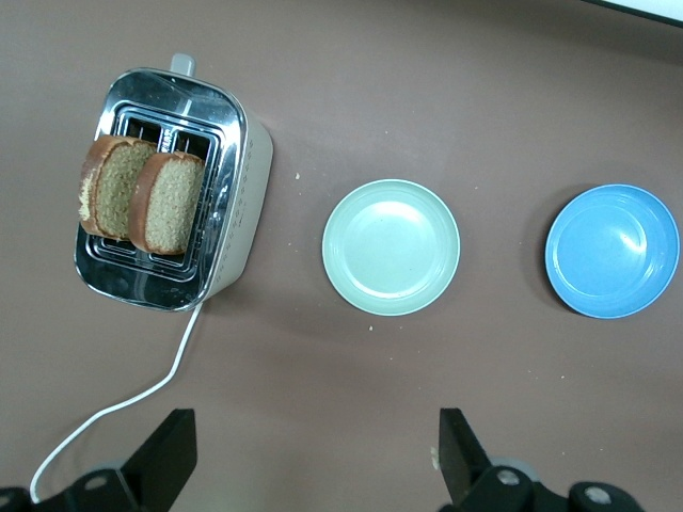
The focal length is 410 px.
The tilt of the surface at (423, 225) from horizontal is 6°.
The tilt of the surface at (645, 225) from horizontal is 20°.
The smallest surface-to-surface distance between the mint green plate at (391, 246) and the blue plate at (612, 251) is 13 cm.
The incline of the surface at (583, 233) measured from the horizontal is 2°.
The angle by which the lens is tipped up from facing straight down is 6°.
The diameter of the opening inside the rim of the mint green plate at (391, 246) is 18 cm.
